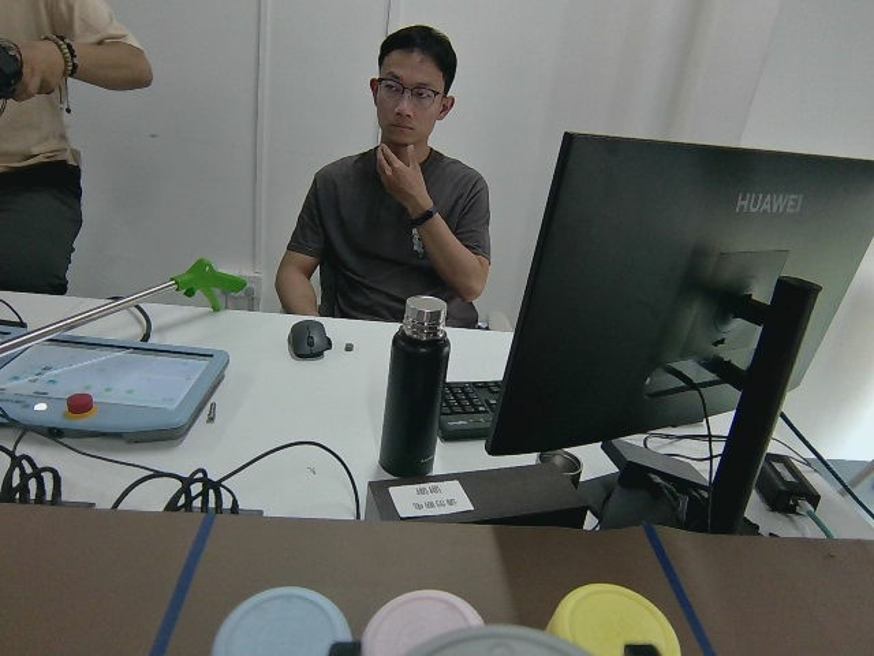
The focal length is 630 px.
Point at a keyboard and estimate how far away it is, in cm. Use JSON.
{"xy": [469, 403], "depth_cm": 94.7}
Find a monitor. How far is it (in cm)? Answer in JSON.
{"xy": [669, 239], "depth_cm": 58.3}
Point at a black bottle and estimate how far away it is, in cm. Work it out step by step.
Pixel: (419, 345)
Opposite edges: (388, 383), (441, 390)
Size in the image = sqrt((441 - 388)^2 + (390 - 383)^2) = 53 px
True size: about 6.4 cm
Distance = focal length * true size / size in the image = 630 * 6.4 / 53 = 76.1 cm
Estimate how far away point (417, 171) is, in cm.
145.5
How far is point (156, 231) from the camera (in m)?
2.33
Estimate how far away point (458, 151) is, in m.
2.33
